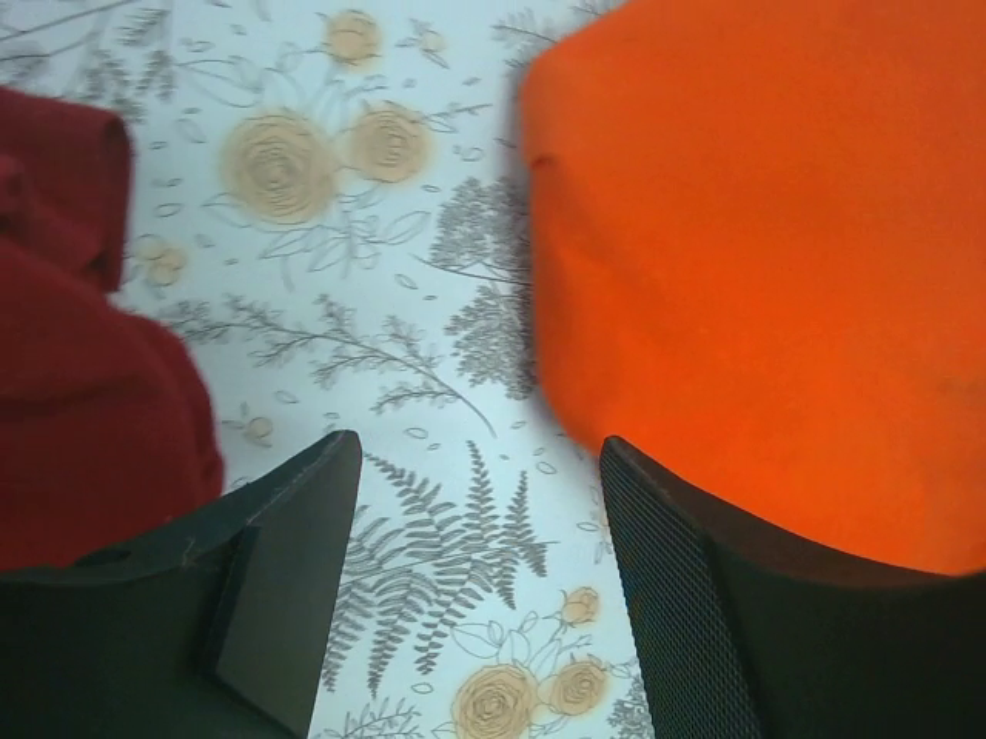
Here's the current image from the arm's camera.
The cloth at [758, 200], left or right of the fingertips, and how much?

right: 11.6 cm

From the camera, how far is the cloth at [758, 200]?

24.9 cm

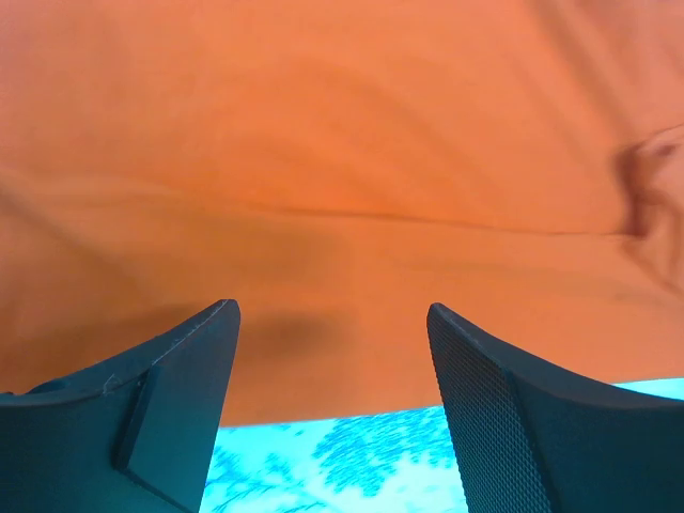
The orange t-shirt at [338, 166], left or right of the fingertips, and how much?

right: 0.3 cm

From the camera, how far is the orange t-shirt at [338, 166]?

22.0 cm

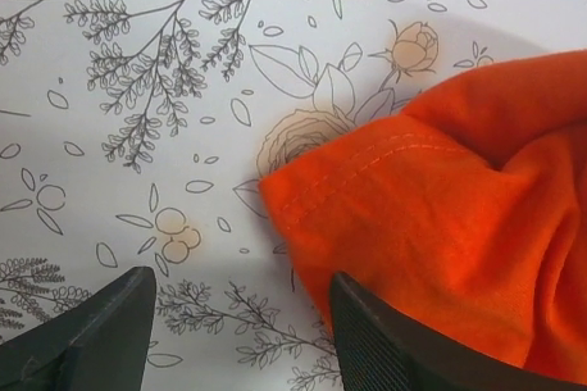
The cloth at [496, 209], left or right of the fingertips, and how much?

right: 6.6 cm

From the camera, how far is the cloth at [496, 209]?

12.7 cm

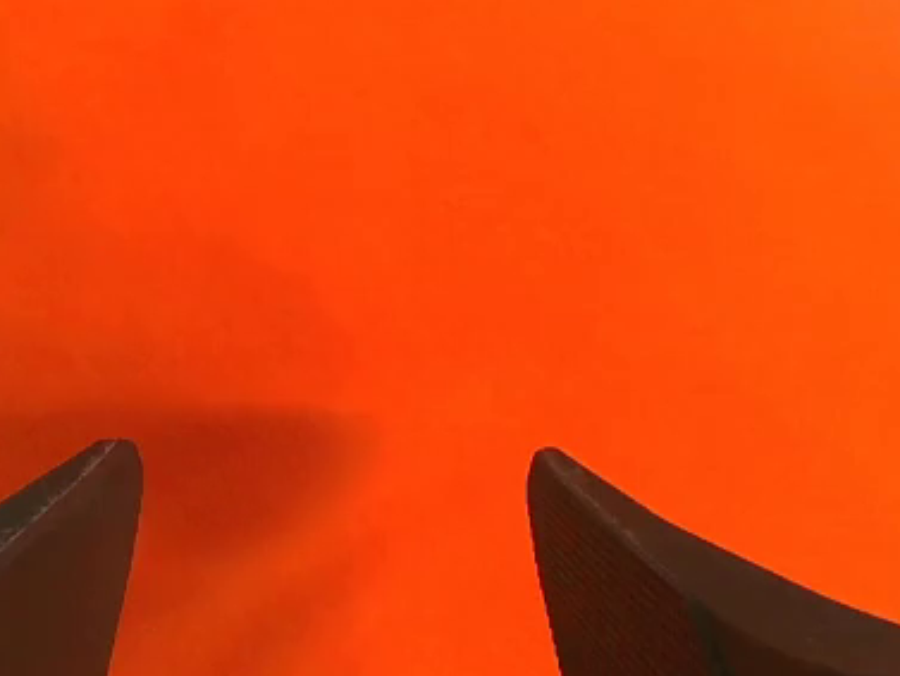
The orange t-shirt at [371, 137], left or right of the fingertips, and how much?

right: 0.9 cm

From the camera, how far is the orange t-shirt at [371, 137]?

20.6 cm

